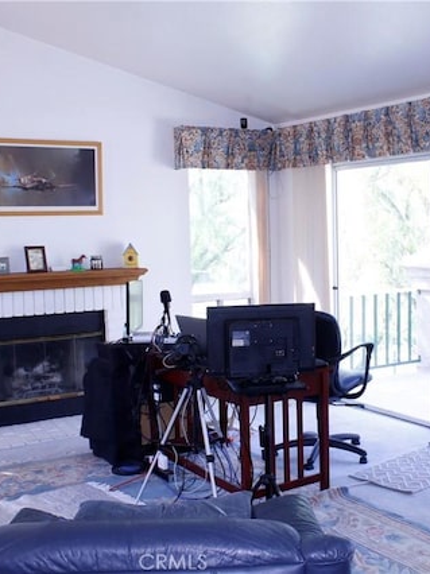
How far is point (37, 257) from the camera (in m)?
5.652
